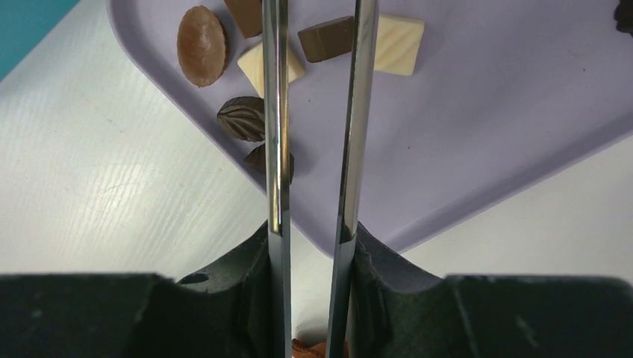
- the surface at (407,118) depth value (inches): 7.1
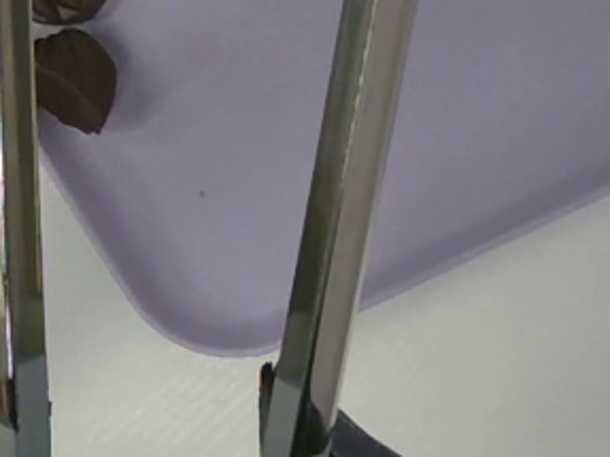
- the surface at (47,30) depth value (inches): 9.6
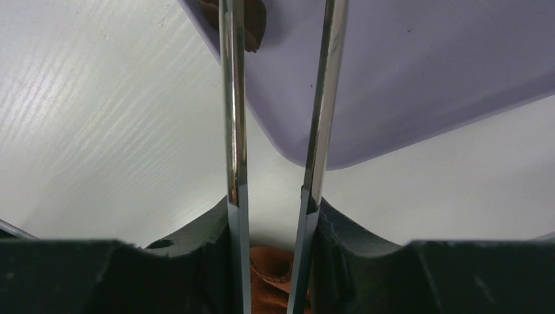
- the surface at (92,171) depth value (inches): 8.2
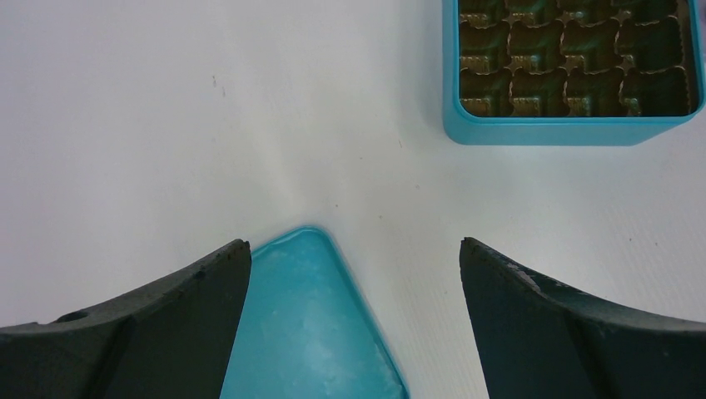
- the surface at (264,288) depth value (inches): 12.9
